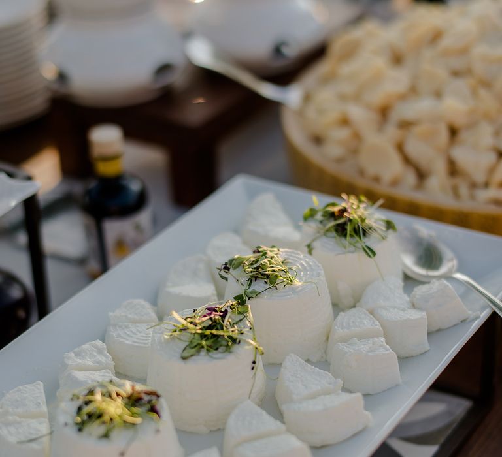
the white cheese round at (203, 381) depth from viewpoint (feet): 3
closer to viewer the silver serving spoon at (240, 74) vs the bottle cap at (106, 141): bottle cap
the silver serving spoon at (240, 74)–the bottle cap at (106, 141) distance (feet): 1
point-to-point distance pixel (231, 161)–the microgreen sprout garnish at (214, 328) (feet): 2
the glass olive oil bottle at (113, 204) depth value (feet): 4
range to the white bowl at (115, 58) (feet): 5
